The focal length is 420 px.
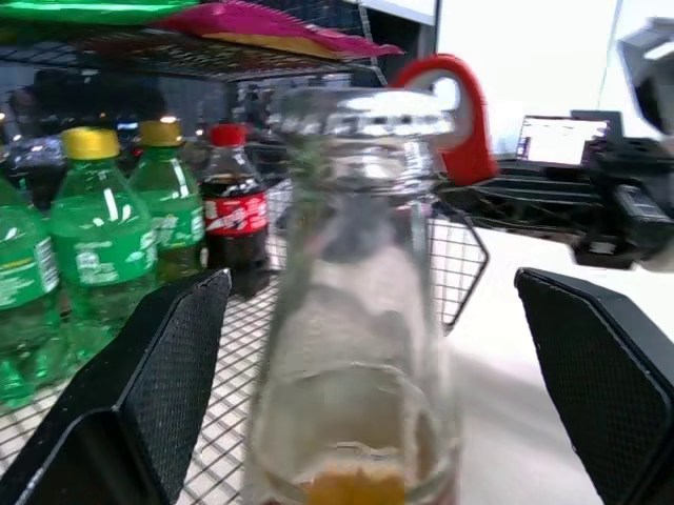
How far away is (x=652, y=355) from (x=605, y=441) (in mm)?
16

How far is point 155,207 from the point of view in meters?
0.323

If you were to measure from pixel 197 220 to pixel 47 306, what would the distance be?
0.417ft

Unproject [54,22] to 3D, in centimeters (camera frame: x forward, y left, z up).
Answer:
(15.8, 11.0, 9.0)

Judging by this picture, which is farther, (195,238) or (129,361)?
(195,238)

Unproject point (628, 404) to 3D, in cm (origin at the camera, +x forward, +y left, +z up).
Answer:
(6.2, -4.4, -2.3)

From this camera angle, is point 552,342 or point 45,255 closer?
point 552,342

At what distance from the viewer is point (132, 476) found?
5.9cm

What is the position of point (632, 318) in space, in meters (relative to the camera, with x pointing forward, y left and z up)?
(0.069, -0.050, -0.011)

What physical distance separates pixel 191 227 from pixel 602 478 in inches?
12.84

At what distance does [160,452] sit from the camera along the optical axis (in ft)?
0.202

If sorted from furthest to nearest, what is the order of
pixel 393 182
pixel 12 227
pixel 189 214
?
pixel 189 214 → pixel 12 227 → pixel 393 182

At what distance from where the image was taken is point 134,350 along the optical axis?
6.2 cm

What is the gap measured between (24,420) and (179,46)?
0.243 metres

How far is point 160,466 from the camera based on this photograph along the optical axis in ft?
0.202

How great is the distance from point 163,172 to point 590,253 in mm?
295

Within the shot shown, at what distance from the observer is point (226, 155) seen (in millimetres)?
367

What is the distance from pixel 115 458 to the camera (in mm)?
57

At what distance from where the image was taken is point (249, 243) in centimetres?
39.0

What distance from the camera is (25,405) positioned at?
0.842 ft

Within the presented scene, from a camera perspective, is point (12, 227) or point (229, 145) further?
point (229, 145)

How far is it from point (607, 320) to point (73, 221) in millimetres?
278

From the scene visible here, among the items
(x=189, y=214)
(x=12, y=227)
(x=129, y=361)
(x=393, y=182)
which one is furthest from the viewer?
(x=189, y=214)
